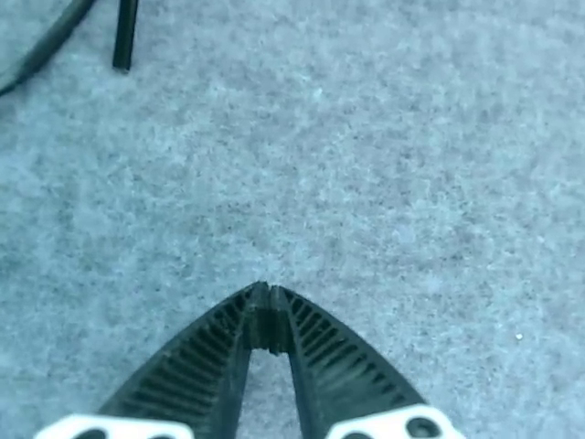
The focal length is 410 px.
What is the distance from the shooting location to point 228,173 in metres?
0.134

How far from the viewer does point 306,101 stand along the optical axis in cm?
14.1

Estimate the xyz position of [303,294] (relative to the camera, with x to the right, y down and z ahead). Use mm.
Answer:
(0, 23, 131)

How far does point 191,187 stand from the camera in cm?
13.2

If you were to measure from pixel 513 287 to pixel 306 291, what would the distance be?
0.233ft

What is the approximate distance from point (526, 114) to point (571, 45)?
37 millimetres

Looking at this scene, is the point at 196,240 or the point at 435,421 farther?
the point at 196,240

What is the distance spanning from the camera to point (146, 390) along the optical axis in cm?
8.1

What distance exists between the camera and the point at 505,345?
5.42 inches

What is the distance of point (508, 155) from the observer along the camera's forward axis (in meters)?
0.148

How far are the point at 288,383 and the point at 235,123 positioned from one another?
0.085 meters

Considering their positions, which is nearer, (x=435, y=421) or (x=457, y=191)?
(x=435, y=421)

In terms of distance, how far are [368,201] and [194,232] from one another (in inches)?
2.28

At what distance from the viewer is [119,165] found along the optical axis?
13.0 centimetres

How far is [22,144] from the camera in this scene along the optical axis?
0.127 m

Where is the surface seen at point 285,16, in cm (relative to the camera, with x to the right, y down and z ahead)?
(-0.6, -7.2, 14.5)

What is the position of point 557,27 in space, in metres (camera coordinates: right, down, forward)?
(0.098, -0.075, 0.159)

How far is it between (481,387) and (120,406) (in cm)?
11.0

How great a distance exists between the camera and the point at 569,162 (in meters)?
0.151

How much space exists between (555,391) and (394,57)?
0.127 m

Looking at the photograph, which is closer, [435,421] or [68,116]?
[435,421]
